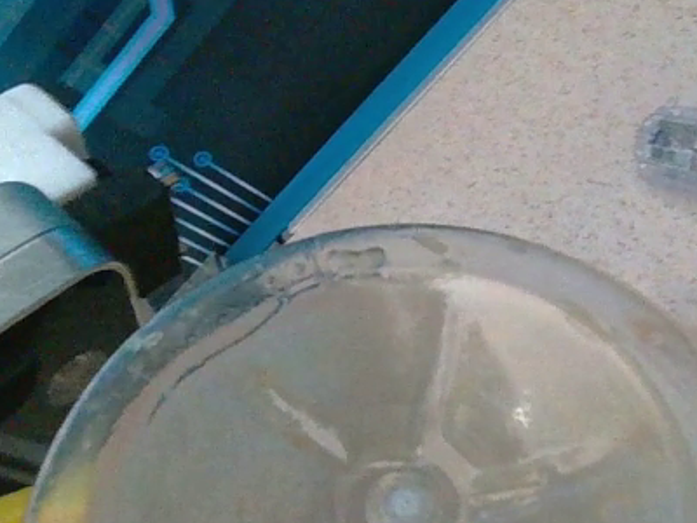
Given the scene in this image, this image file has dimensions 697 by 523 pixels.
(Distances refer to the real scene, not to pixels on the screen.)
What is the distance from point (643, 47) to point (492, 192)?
16.0cm

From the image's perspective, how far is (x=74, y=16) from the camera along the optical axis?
0.582 metres

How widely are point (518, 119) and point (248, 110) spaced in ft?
0.919

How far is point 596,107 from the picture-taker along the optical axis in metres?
0.504

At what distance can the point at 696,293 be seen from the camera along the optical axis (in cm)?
40.1

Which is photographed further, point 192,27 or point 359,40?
point 359,40

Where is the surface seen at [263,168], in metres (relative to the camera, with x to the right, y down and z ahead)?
(-0.090, -0.101, 0.739)

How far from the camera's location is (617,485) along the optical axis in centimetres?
7.6

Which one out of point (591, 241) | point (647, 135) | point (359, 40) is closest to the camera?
point (647, 135)

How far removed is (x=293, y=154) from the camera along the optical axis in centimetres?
74.0

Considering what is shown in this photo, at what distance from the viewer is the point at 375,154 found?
66.2 centimetres

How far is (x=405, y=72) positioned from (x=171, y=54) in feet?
0.765

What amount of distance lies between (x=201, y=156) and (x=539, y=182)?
35.6 centimetres

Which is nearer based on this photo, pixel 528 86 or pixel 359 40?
pixel 528 86

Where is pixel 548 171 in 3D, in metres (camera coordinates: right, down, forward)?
(0.154, -0.069, 0.513)

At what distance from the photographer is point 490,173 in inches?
21.70

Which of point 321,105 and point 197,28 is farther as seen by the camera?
point 321,105

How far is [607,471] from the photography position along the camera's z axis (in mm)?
77

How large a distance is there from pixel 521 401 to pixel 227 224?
2.312ft

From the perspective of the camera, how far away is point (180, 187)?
2.366ft

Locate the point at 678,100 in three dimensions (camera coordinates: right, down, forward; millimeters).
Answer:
(233, -114, 459)

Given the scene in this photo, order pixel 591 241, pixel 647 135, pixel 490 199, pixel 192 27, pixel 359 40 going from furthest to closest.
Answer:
1. pixel 359 40
2. pixel 192 27
3. pixel 490 199
4. pixel 591 241
5. pixel 647 135

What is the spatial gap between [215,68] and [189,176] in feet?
0.399
